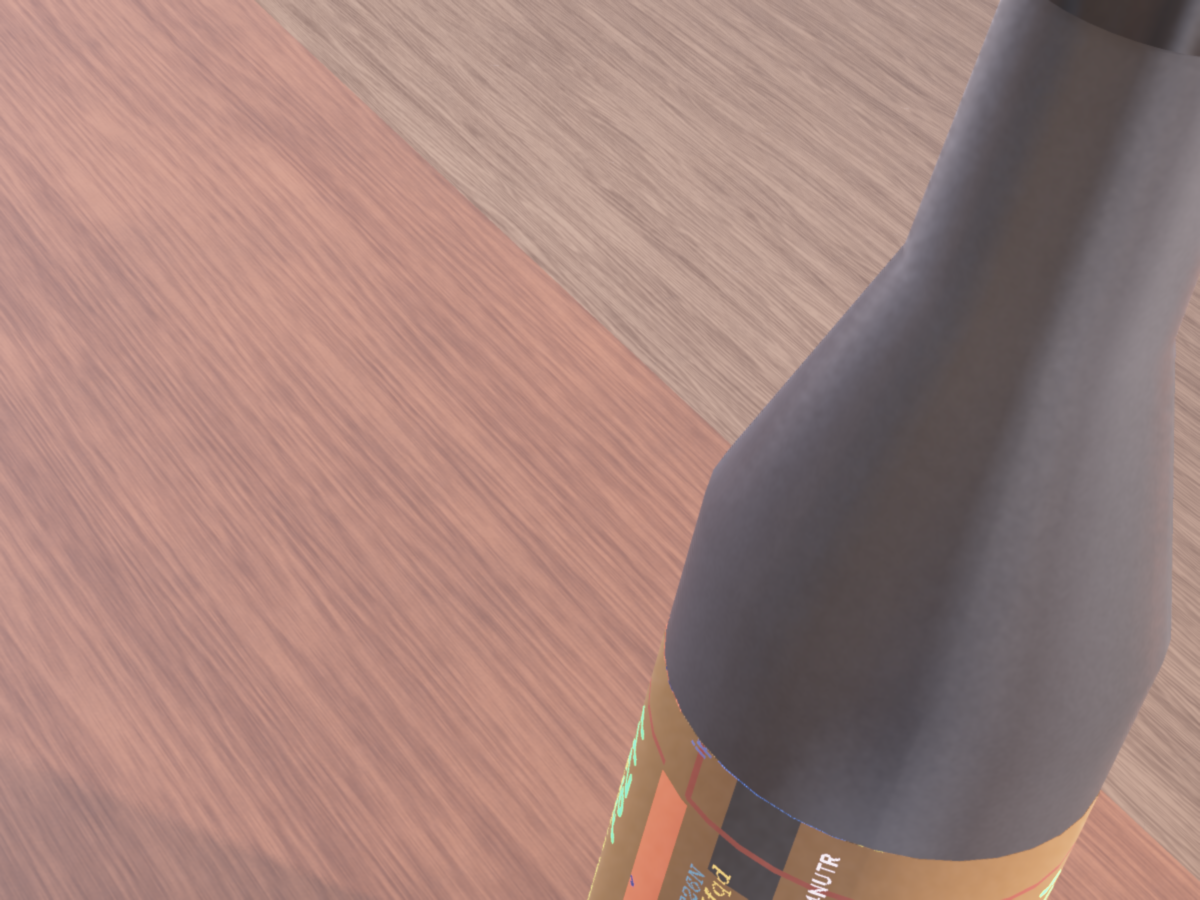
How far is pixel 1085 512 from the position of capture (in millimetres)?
217

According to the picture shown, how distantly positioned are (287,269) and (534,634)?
147mm

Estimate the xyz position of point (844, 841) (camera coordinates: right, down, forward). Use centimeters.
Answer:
(2.9, 4.7, 23.7)

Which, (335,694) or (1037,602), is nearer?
(1037,602)

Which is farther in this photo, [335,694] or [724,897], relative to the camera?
[335,694]

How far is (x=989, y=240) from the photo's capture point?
0.208 m

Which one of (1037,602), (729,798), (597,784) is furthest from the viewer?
(597,784)

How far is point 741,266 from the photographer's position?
1917 mm

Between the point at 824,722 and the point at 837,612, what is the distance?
0.046 feet

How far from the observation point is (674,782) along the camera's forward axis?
0.829ft

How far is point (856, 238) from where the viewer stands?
6.584 feet

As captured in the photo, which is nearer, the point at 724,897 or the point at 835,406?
the point at 835,406

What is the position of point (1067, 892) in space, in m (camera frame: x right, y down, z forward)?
(0.094, 0.089, 0.397)

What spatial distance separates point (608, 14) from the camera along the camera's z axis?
7.626 feet

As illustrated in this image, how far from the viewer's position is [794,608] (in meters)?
0.227

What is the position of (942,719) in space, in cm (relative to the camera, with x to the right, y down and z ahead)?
(3.9, 3.0, 22.3)

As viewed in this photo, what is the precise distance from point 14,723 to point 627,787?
0.159 meters

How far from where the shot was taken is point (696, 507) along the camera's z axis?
475 millimetres

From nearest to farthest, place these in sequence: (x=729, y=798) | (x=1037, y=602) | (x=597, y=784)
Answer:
(x=1037, y=602)
(x=729, y=798)
(x=597, y=784)

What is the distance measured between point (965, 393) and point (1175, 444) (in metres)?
1.671

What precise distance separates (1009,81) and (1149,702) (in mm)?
1383

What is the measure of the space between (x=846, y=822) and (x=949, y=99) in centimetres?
216.7

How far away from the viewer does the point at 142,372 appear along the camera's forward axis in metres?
0.475
